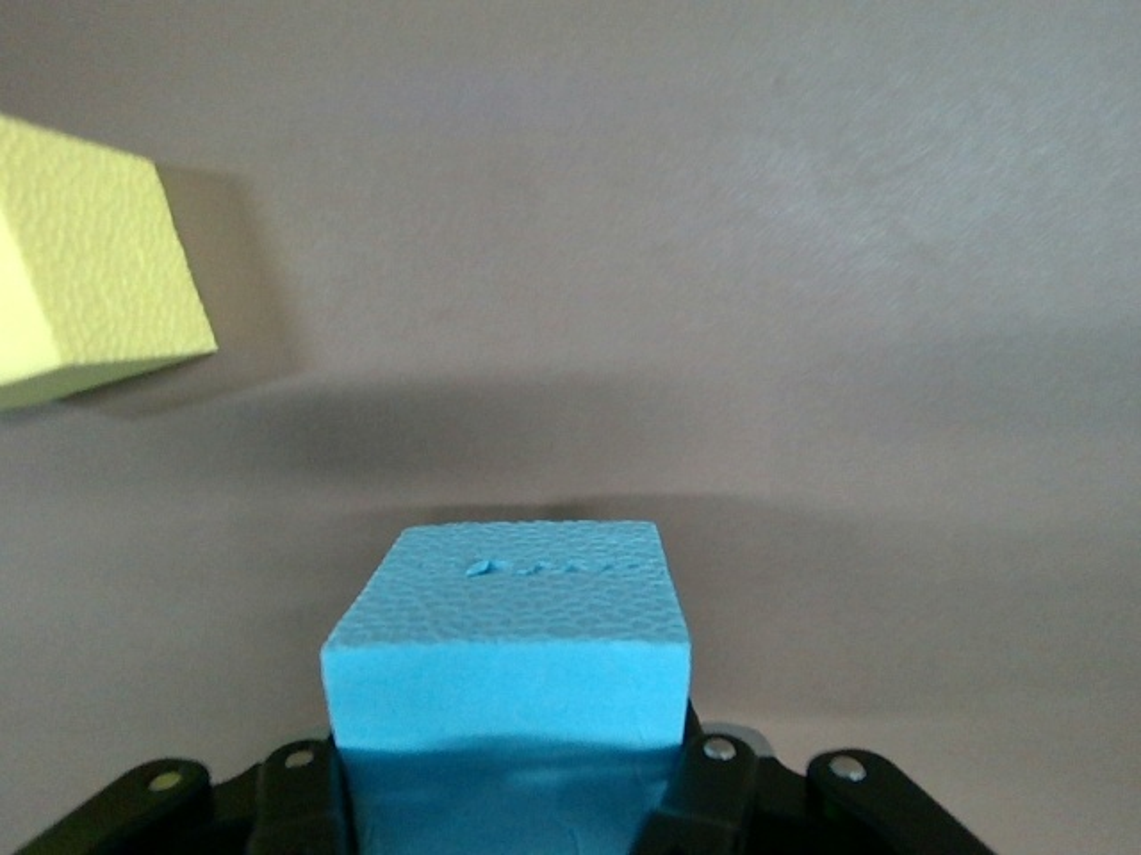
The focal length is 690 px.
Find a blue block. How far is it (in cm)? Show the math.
Location: (505, 667)
Edge pixels: (327, 688), (687, 688)
Apparent size = 687 - 327 = 360 px
Real size ~ 5.8 cm
Depth = focal length * real size / apparent size = 690 * 5.8 / 360 = 11.1 cm
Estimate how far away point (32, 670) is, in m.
0.244
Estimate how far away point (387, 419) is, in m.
0.215
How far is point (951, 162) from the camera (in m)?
0.185
